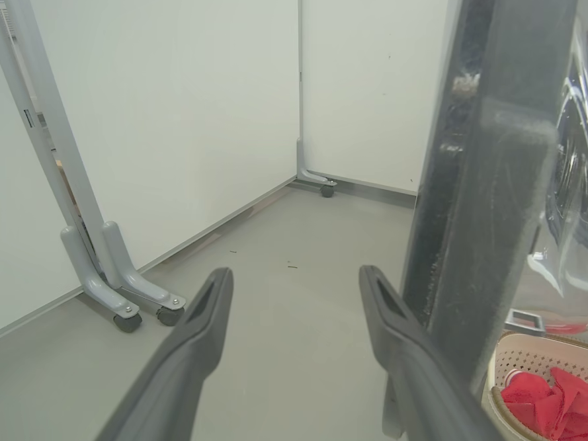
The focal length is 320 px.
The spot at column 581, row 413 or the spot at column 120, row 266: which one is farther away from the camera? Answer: The spot at column 120, row 266
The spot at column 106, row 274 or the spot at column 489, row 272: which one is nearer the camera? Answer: The spot at column 489, row 272
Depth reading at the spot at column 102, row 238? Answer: Around 71.6 centimetres
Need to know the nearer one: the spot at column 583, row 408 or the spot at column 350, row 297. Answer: The spot at column 583, row 408
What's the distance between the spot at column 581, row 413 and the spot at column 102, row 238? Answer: Around 89.4 centimetres
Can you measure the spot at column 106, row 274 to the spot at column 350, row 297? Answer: Around 58.8 centimetres
